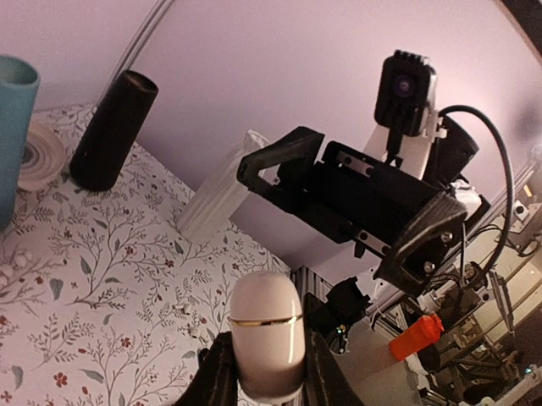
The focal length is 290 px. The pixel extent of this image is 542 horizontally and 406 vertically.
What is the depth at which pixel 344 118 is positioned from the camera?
0.648 meters

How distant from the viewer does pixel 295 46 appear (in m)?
0.605

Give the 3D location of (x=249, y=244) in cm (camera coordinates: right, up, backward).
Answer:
(-4.6, -11.2, -69.7)

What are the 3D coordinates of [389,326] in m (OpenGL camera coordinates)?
(0.419, -0.439, -0.872)

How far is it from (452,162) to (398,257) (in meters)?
0.163

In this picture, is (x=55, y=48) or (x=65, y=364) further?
(x=55, y=48)

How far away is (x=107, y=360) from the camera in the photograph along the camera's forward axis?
270 mm

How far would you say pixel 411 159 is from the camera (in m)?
0.226

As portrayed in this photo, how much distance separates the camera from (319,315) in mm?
585

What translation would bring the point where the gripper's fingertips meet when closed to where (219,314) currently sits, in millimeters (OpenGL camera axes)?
(-83, -144, -367)

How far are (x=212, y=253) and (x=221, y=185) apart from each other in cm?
15.4

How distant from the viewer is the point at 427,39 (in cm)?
54.6

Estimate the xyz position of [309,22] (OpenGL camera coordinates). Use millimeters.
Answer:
(95, 410, -580)

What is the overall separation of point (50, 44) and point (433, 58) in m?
0.828

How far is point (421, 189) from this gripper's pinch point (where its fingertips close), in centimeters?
14.0

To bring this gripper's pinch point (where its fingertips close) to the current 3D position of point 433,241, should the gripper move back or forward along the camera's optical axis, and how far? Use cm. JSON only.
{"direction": "forward", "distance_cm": 5.7}

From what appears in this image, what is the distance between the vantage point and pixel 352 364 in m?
0.580

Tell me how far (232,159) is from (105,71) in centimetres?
46.1

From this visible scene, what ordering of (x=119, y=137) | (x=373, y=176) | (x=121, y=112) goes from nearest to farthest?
(x=373, y=176) < (x=121, y=112) < (x=119, y=137)

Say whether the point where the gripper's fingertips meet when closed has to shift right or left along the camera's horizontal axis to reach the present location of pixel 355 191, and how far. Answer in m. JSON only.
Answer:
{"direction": "right", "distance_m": 0.064}

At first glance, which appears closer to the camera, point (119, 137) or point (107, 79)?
point (119, 137)

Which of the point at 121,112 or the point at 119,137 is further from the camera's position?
the point at 119,137

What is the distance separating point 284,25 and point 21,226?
0.654 metres

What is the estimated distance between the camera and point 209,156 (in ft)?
2.391

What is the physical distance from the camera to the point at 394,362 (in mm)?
705

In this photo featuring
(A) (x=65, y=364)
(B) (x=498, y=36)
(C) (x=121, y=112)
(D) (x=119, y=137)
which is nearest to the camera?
(A) (x=65, y=364)

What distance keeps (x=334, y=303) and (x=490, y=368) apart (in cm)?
333.2
